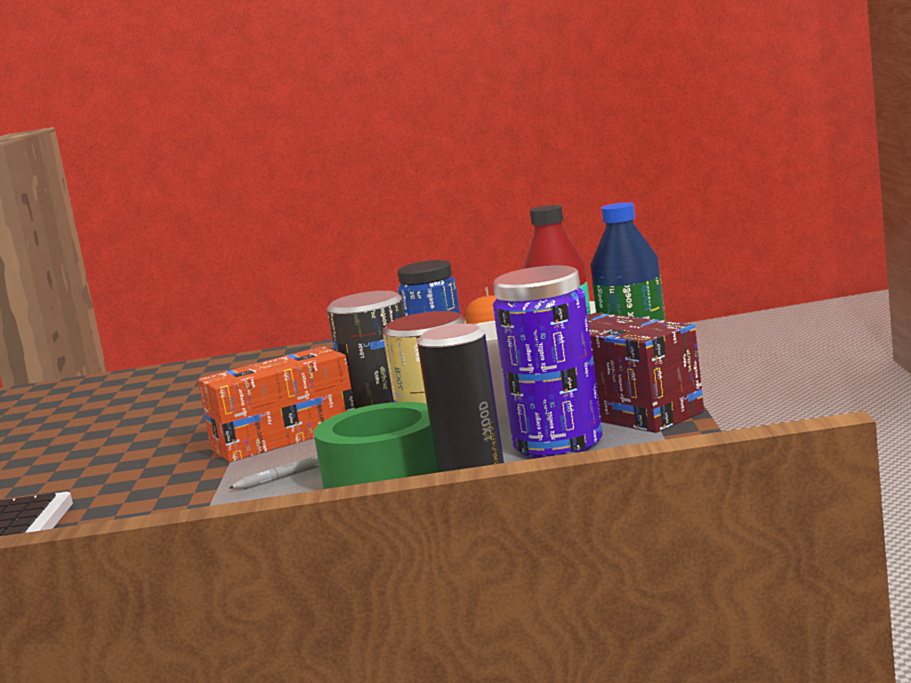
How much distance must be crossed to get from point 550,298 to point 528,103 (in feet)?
11.91

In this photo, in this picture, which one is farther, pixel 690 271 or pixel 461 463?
pixel 690 271

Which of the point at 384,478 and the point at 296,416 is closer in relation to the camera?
the point at 384,478

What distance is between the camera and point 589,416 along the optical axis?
1.16m

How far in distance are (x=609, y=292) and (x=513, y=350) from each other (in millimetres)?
186

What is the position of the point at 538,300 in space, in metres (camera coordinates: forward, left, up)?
(1.124, -0.067, 0.033)

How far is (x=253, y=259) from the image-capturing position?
4700mm

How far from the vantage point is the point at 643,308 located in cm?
129.2

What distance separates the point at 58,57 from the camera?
14.738ft

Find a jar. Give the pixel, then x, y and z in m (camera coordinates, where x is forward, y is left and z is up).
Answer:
[546,361], at (1.133, -0.074, -0.016)

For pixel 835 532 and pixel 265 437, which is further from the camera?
pixel 265 437

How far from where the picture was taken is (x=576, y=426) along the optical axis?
1.15 meters

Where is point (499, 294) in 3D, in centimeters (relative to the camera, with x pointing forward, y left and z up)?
(114.3, -3.6, 3.8)

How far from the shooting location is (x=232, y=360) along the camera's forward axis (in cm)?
167.4

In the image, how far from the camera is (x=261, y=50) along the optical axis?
4.55 m

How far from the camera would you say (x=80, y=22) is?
14.681 feet

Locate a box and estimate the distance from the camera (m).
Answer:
(645, 371), 1.173 m

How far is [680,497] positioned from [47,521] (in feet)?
2.04
